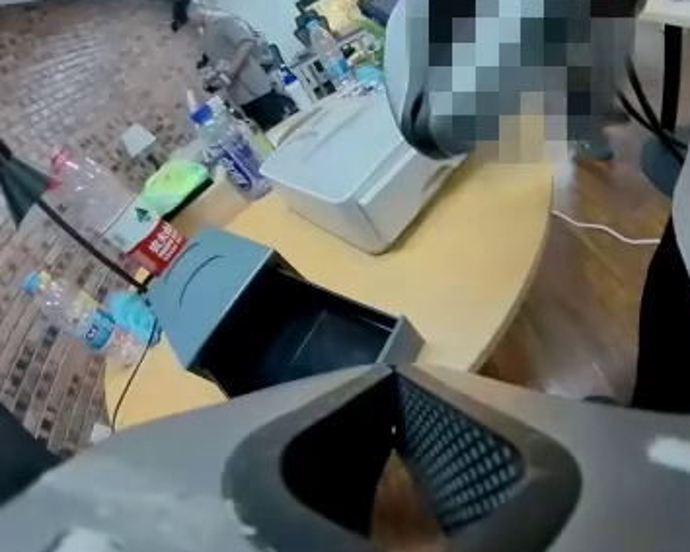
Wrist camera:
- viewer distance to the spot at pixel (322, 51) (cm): 60.5
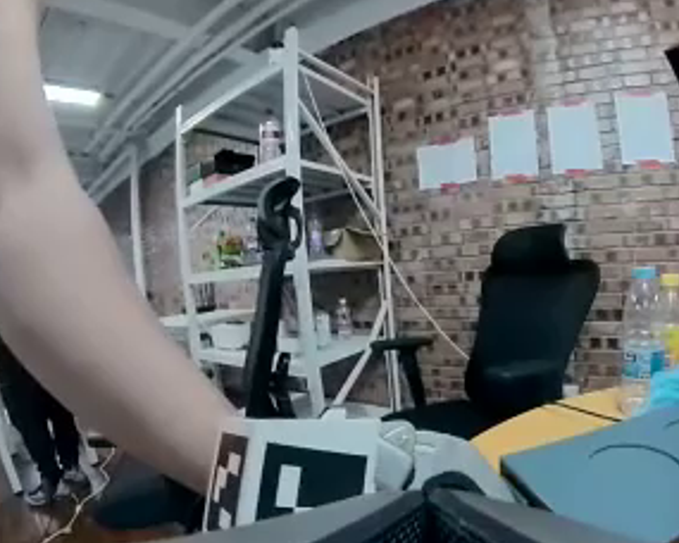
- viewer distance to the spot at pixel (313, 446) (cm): 13.5
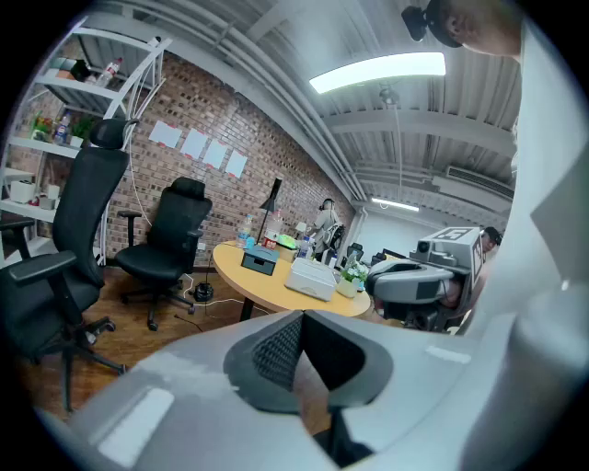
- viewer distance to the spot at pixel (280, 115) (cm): 158.8
